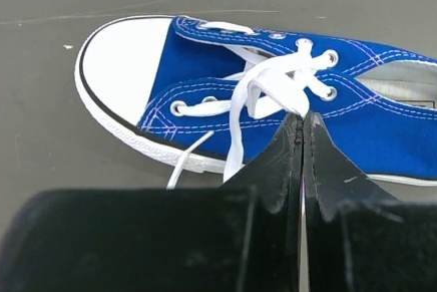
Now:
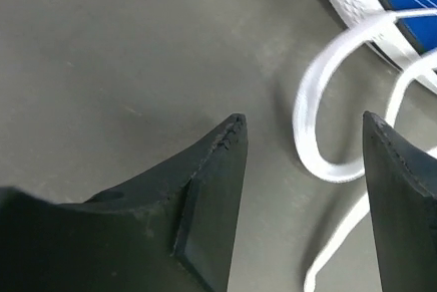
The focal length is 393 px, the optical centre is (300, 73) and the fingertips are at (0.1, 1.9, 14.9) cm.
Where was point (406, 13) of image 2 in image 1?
[197, 143]
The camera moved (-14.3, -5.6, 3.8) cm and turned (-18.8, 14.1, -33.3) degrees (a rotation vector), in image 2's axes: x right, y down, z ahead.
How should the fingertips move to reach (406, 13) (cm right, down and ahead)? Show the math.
In image 1: (197, 143)
Lens distortion: small
Corrected for the turn = (197, 143) rotated by (18.8, -14.1, 33.3) degrees = (99, -88)
Shift in x = 99 - 406 = -307 px
Pixels from centre = 99 - 300 = -201 px
Depth = (focal length * move right - pixels from centre * move ahead) / shift = (393 * (-14.3) - (-201) * 3.8) / (-307) = (-5619.9 - (-763.8)) / (-307) = -4856.1 / (-307) = 15.8 cm
Right of the camera = (x - centre x) * depth / focal length = (406 - 300) * 15.8 / 393 = 4.3 cm
Down from the camera = (y - centre y) * depth / focal length = (13 - 73) * 15.8 / 393 = -2.4 cm
From the fingertips = (right, down, depth) - fingertips = (4.3, -2.4, 15.8) - (0.1, 1.9, 14.9) = (4.2, -4.3, 0.9) cm
Is that point where the fingertips would close? no
